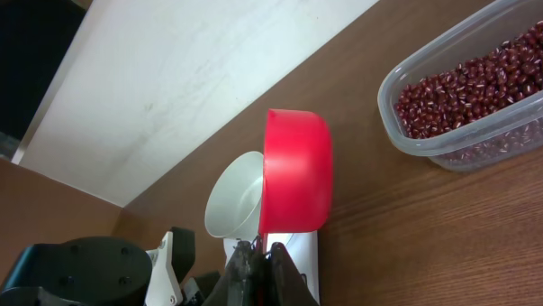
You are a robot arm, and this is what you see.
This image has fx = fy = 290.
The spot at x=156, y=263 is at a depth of 27 centimeters.
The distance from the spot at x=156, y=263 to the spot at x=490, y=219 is 29 centimeters.
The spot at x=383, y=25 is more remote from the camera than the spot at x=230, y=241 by 8 centimeters.
